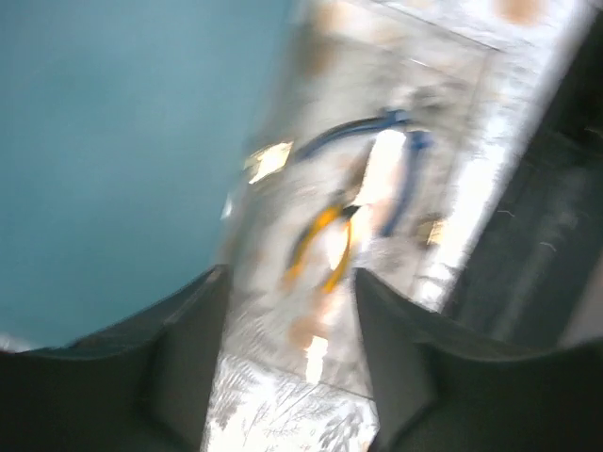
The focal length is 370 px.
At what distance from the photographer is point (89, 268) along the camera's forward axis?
0.731ft

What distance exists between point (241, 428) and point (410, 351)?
1.218 ft

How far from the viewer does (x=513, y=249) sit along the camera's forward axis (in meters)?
0.387

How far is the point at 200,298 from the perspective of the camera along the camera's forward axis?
105 millimetres

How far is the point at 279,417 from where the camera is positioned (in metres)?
0.390

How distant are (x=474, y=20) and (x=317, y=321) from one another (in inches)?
13.84

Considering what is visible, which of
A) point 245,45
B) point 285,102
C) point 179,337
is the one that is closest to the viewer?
point 179,337

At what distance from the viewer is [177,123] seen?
220 millimetres

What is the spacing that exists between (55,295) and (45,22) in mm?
164

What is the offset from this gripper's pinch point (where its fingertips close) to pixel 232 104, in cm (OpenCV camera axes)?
(-3.5, -9.2, 7.0)

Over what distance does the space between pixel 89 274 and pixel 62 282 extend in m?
0.018

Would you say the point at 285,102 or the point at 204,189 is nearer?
the point at 204,189

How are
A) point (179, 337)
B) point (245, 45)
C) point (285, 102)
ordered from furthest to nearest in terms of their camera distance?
point (285, 102)
point (245, 45)
point (179, 337)

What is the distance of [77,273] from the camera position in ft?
0.732

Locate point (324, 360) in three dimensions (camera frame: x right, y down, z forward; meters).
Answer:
(0.032, 0.138, 0.388)

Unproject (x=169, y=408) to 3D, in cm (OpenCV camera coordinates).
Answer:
(-2.7, 3.9, 8.0)

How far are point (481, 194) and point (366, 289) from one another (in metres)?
0.316

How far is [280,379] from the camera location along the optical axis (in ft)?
1.273

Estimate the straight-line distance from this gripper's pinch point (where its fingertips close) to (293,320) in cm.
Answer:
24.9

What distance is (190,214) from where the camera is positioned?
0.221 meters

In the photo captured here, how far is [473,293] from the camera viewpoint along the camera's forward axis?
0.389 metres

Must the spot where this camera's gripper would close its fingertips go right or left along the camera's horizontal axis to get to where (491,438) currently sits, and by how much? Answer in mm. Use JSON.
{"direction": "right", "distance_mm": 30}

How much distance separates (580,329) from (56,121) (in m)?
0.511

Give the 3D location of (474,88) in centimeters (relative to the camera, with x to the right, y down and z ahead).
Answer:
(18.7, -14.6, 37.9)

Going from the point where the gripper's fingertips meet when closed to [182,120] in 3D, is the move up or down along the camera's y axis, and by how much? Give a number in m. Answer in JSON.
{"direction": "up", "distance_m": 0.083}

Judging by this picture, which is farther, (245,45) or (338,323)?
(338,323)

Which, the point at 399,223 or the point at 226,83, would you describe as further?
the point at 399,223
